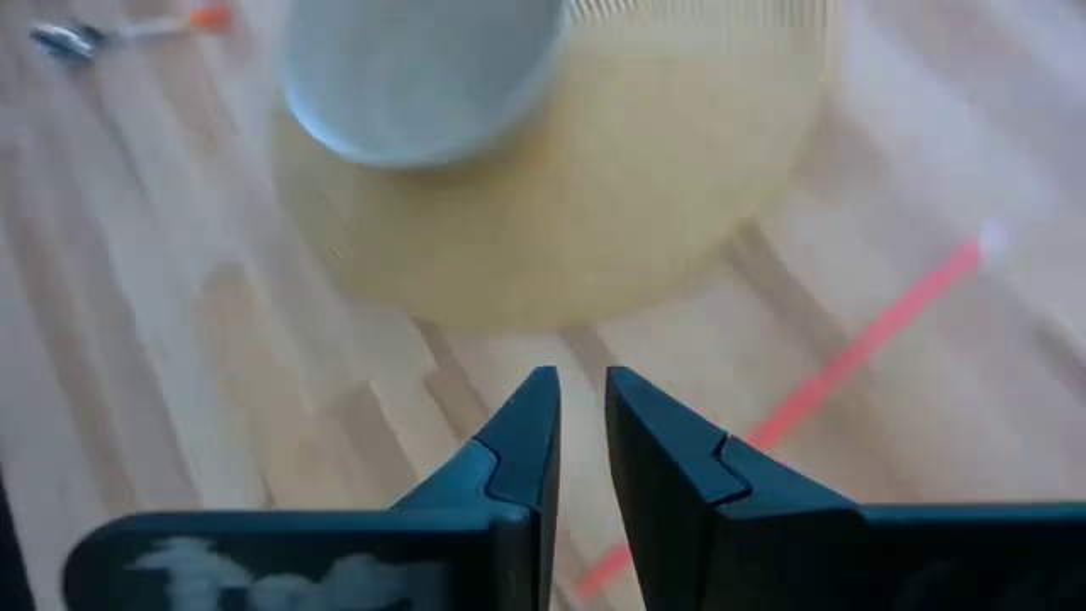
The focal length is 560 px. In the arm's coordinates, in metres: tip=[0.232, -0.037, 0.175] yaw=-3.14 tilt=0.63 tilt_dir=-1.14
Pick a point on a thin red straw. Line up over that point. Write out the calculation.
Thin red straw: pixel (808, 397)
Where the gripper would land: (667, 411)
Offset right in the picture ≈ 0.069 m
Offset up in the picture ≈ 0.006 m
Picture right, in the arm's axes = (cos(yaw), sin(yaw)) = (cos(-3.14), sin(-3.14)) = (-1.000, -0.002)
Picture up, in the arm's axes = (-sin(yaw), cos(yaw)) = (0.002, -1.000)
Move = offset right × picture right + offset up × picture up = 0.069 × (-1.000, -0.002) + 0.006 × (0.002, -1.000) = (-0.069, -0.006) m
Target = tip + move = (0.232, -0.037) + (-0.069, -0.006) = (0.163, -0.043) m
Length of the move = √((-0.069)² + (-0.006)²) = 0.069 m
Lined up before moving (within 0.02 m)? 0.069 ≥ 0.02, so no
